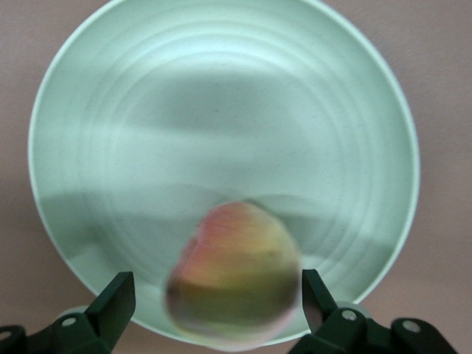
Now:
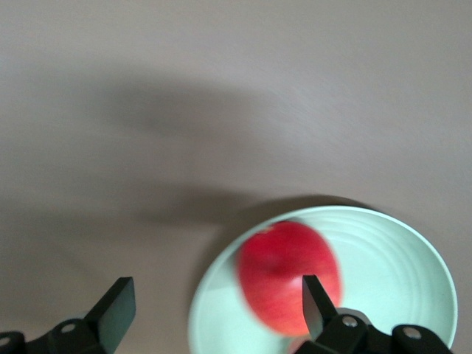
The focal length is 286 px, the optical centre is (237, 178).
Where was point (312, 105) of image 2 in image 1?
out of view
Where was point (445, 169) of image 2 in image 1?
out of view
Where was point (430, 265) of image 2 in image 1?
[357, 72]
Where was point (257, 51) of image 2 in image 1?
out of view
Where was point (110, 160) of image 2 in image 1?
out of view
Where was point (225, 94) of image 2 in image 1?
out of view
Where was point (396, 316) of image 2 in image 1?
[326, 176]
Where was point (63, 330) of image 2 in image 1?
on the gripper
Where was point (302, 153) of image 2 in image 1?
out of view
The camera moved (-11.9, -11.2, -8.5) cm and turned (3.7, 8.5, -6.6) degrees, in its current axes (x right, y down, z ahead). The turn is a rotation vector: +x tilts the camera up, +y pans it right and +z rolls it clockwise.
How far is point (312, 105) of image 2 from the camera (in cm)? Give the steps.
Match in image 1: out of view, so can't triangulate
Depth ≈ 22.4 cm
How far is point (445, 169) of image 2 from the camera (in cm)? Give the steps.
Match in image 1: out of view, so can't triangulate
Depth ≈ 23.6 cm
